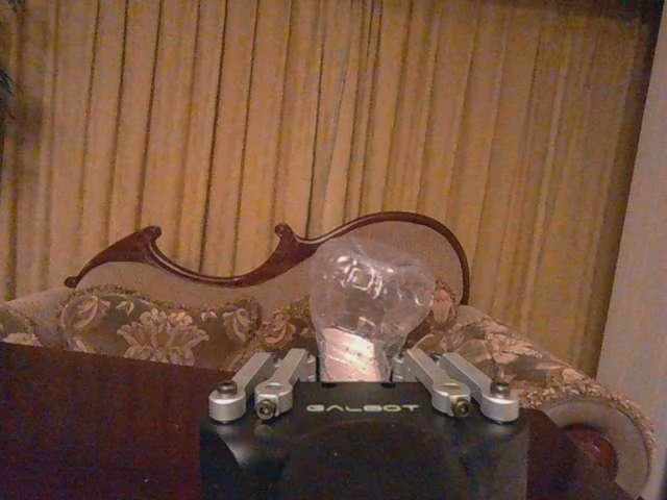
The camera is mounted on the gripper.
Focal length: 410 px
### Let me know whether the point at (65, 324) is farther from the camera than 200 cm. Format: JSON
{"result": false}

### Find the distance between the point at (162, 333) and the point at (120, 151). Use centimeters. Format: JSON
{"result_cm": 126}

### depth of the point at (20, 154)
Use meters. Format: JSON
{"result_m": 2.22}

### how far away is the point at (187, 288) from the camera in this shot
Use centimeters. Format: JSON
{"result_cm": 170}

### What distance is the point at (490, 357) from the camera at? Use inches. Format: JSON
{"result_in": 38}

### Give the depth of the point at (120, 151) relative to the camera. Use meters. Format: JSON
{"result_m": 2.22}

